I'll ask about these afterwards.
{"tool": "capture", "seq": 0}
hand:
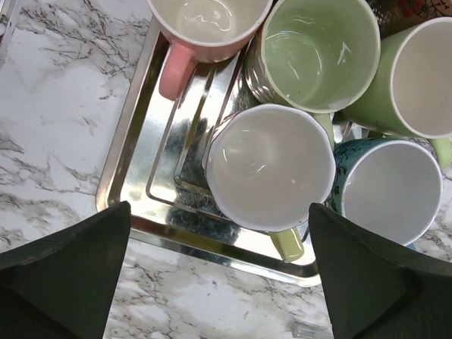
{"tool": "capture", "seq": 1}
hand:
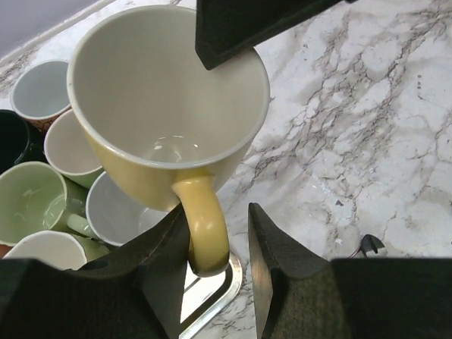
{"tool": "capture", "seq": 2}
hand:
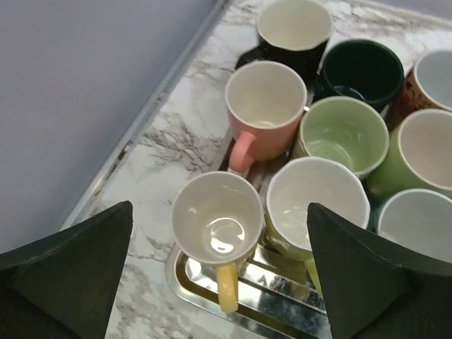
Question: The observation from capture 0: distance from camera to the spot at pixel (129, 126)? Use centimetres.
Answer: Roughly 27.7 cm from the viewpoint.

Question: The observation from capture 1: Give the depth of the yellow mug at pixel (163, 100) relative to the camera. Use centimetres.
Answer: 17.0 cm or so.

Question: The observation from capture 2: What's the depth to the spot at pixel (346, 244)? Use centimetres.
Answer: Around 9.8 cm.

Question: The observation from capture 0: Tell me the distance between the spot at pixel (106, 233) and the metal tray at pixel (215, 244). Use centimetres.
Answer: I get 19.9 cm.

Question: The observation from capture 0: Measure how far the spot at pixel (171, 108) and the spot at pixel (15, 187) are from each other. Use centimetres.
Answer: It comes to 16.6 cm.

